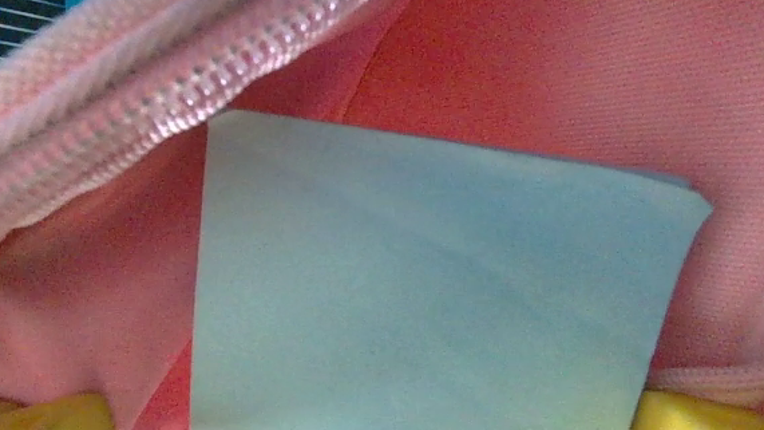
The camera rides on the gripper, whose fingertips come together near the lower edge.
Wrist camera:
Give me the side offset to the bag at (598, 32), measured from the fingertips. Tell me briefly. -> 35mm right.
How far ahead of the fingertips, in the direction they point, is the bag at (598, 32)? Tell me briefly. -> 18mm along the approach axis.
In the gripper's camera frame: up or down to point at the bag at (598, 32)? Tell me briefly. -> Direction: up.
